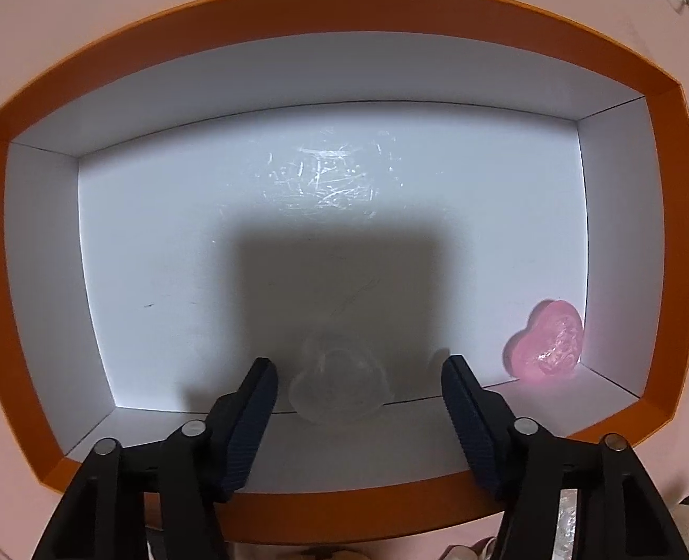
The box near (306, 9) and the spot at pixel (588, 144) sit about 13.5 centimeters from each other.
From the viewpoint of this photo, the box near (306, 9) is 5.4 centimeters away.
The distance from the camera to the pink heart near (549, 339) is 12.3 centimeters.
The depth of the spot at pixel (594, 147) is 10.7 centimeters.
